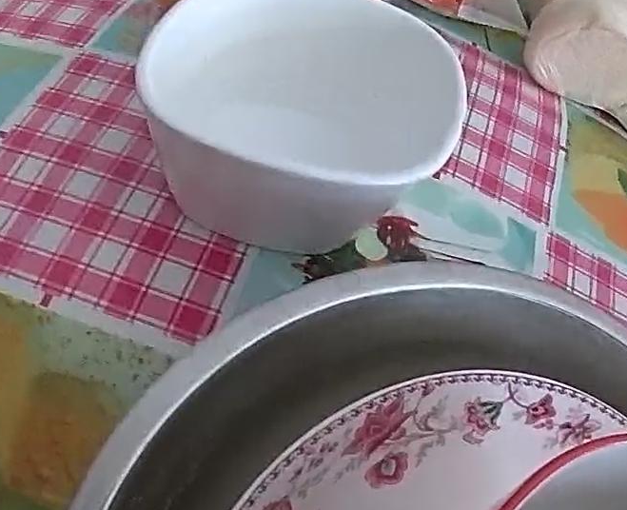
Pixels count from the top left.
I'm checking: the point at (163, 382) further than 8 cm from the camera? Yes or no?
Yes

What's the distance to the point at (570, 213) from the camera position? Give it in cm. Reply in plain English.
The z-distance from the camera to the point at (570, 213) is 28.4 cm.

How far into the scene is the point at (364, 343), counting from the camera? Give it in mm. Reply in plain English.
From the lens, the point at (364, 343) is about 145 mm away.

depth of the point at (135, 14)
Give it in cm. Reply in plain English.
Looking through the camera, the point at (135, 14) is about 28.8 cm away.

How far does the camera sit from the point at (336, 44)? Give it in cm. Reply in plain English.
Looking through the camera, the point at (336, 44) is about 23.8 cm away.

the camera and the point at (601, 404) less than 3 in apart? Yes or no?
No

